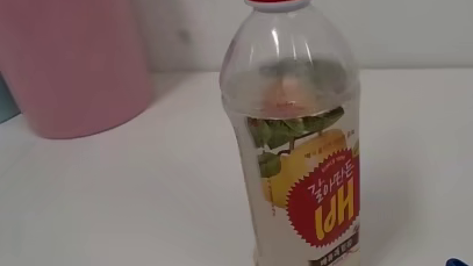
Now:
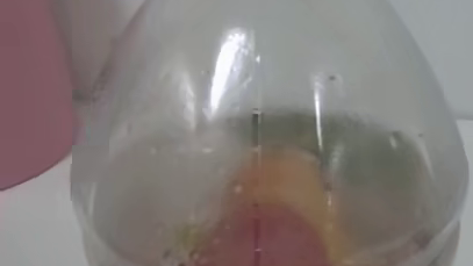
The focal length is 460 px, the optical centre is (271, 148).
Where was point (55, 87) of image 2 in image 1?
[137, 60]
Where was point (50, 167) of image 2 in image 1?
[137, 116]
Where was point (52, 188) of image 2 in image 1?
[140, 128]
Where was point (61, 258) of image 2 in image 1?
[152, 165]
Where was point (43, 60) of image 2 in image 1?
[130, 41]
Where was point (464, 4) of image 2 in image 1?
out of view
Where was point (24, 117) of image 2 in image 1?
[120, 80]
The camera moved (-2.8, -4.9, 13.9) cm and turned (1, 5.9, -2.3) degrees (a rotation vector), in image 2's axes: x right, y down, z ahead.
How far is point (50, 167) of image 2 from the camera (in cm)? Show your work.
Match in image 1: (137, 116)
Lens distortion: small
With the camera's turn undone = (137, 116) rotated by (-1, -5.9, 2.3) degrees = (85, 117)
Disparity in y = 117 - 167 = -50 px
Pixels from centre = 117 - 148 = -31 px
Depth = (focal length * move down - pixels from centre * move ahead) / disparity = (460 * (-4.9) - (-31) * 13.9) / (-50) = (-2254 - (-430.9)) / (-50) = -1823.1 / (-50) = 36.5 cm
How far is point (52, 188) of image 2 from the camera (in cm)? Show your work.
Match in image 1: (140, 128)
Lens distortion: small
With the camera's turn undone = (140, 128) rotated by (-1, -5.9, 2.3) degrees = (88, 129)
Disparity in y = 129 - 188 = -59 px
Pixels from centre = 129 - 148 = -19 px
Depth = (focal length * move down - pixels from centre * move ahead) / disparity = (460 * (-4.9) - (-19) * 13.9) / (-59) = (-2254 - (-264.1)) / (-59) = -1989.9 / (-59) = 33.7 cm
